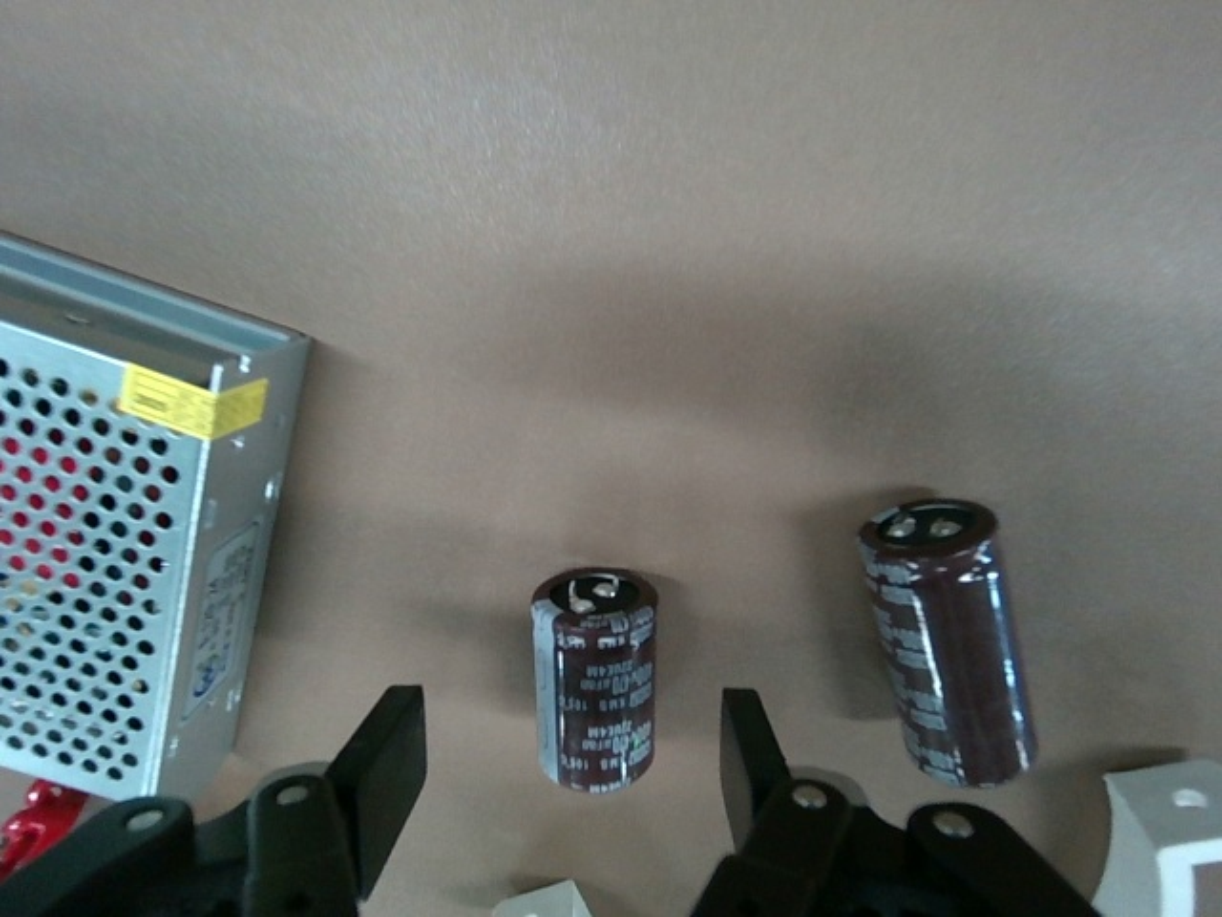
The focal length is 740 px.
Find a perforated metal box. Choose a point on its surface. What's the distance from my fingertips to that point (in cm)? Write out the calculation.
Where the fingertips would meet: at (570, 746), depth: about 16.4 cm
Perforated metal box: at (121, 575), depth: about 16.1 cm
Forward = object depth - fingertip depth = 16.1 - 16.4 = -0.3 cm
Right of the fingertips: about -9.8 cm
Down from the fingertips: about -3.8 cm
Distance = sqrt(forward^2 + right^2 + down^2) = sqrt((-0.3)^2 + (-9.8)^2 + (-3.8)^2) = 10.5 cm
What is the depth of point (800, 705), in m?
0.197
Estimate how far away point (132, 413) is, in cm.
14.5
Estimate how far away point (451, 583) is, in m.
0.193
